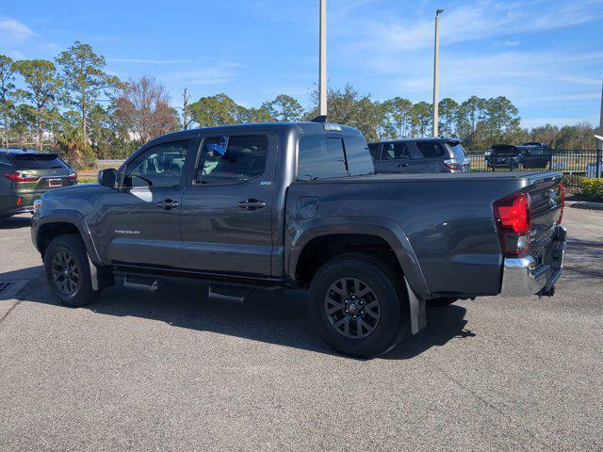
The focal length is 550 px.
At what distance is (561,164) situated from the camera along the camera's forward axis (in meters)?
21.7

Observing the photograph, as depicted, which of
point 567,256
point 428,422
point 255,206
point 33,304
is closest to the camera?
point 428,422

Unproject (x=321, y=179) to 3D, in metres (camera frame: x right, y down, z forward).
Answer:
(0.19, -0.43, 5.04)

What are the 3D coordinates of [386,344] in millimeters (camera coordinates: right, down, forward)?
(678, 940, 4336)

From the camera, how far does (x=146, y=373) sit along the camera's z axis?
4273mm

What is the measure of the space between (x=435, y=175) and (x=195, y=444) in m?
2.94

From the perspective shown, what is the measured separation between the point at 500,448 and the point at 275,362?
194 cm

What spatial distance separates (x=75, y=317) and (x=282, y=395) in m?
3.07

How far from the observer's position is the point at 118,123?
202 ft

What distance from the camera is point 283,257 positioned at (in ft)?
15.6

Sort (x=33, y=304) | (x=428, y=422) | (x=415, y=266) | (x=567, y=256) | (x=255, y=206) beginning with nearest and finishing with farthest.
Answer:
(x=428, y=422) < (x=415, y=266) < (x=255, y=206) < (x=33, y=304) < (x=567, y=256)

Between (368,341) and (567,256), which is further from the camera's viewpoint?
(567,256)

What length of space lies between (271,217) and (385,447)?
2245mm

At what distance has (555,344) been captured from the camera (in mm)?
4688

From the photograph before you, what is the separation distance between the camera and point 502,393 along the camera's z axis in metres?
3.77

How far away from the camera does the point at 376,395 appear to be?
3787mm

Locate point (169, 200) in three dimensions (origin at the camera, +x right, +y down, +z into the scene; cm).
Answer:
(-130, -25, 536)

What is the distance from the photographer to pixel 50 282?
6.35 m

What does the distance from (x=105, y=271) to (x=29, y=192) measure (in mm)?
7450

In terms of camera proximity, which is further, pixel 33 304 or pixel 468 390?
pixel 33 304

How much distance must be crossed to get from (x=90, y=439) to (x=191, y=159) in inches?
112

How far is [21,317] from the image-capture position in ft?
19.3

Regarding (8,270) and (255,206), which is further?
(8,270)
